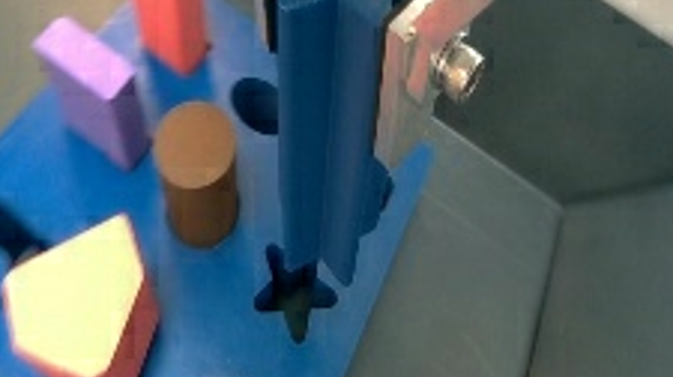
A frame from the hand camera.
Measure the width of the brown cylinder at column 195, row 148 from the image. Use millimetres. 35 mm
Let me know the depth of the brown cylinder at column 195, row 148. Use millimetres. 232 mm
